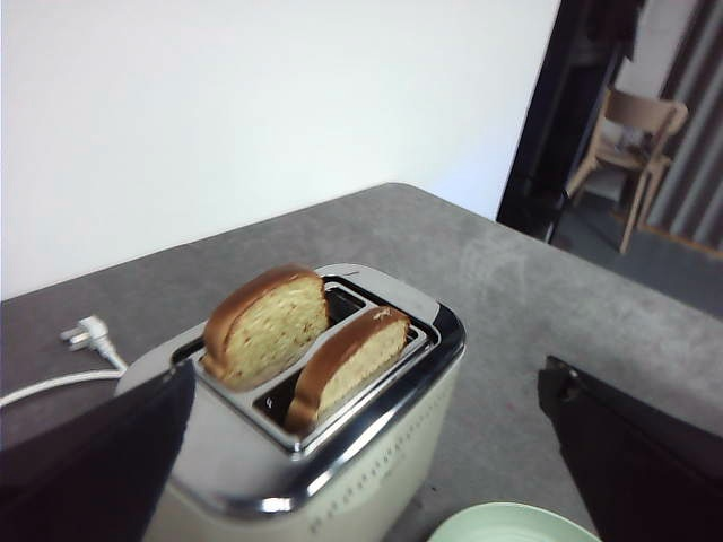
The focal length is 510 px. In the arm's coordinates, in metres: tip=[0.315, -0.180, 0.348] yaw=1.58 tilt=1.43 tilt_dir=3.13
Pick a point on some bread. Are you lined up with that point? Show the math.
Bread: at (264, 324)
Going straight down, the gripper lands: below the picture
Error right in the picture: about -0.060 m
Error up in the picture: about 0.201 m
Picture right, in the arm's axes = (cos(yaw), sin(yaw)) = (cos(1.58), sin(1.58)) = (-0.009, 1.000)
Picture up, in the arm's axes = (-sin(yaw), cos(yaw)) = (-1.000, -0.009)
Move = error right * picture right + error up * picture up = -0.060 * (-0.009, 1.000) + 0.201 * (-1.000, -0.009) = (-0.200, -0.062) m
Goal = tip + move = (0.315, -0.180) + (-0.200, -0.062) = (0.115, -0.242) m
Length of the move = sqrt((-0.200)^2 + (-0.062)^2) = 0.209 m
Lined up (within 0.02 m)? 0.209 >= 0.02, so no
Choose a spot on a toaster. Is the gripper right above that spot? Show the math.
Toaster: at (250, 480)
Going straight down, the gripper lands: below the picture
Error right in the picture: about -0.049 m
Error up in the picture: about 0.094 m
Picture right, in the arm's axes = (cos(yaw), sin(yaw)) = (cos(1.58), sin(1.58)) = (-0.009, 1.000)
Picture up, in the arm's axes = (-sin(yaw), cos(yaw)) = (-1.000, -0.009)
Move = error right * picture right + error up * picture up = -0.049 * (-0.009, 1.000) + 0.094 * (-1.000, -0.009) = (-0.094, -0.050) m
Goal = tip + move = (0.315, -0.180) + (-0.094, -0.050) = (0.221, -0.230) m
Length of the move = sqrt((-0.094)^2 + (-0.050)^2) = 0.106 m
Lined up (within 0.02 m)? 0.106 >= 0.02, so no
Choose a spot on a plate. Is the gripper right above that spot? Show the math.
Plate: at (493, 522)
Going straight down, the gripper lands: below the picture
Error right in the picture: about 0.143 m
Error up in the picture: about 0.201 m
Picture right, in the arm's axes = (cos(yaw), sin(yaw)) = (cos(1.58), sin(1.58)) = (-0.009, 1.000)
Picture up, in the arm's axes = (-sin(yaw), cos(yaw)) = (-1.000, -0.009)
Move = error right * picture right + error up * picture up = 0.143 * (-0.009, 1.000) + 0.201 * (-1.000, -0.009) = (-0.202, 0.141) m
Goal = tip + move = (0.315, -0.180) + (-0.202, 0.141) = (0.113, -0.039) m
Length of the move = sqrt((-0.202)^2 + 0.141^2) = 0.246 m
Lined up (within 0.02 m)? 0.246 >= 0.02, so no
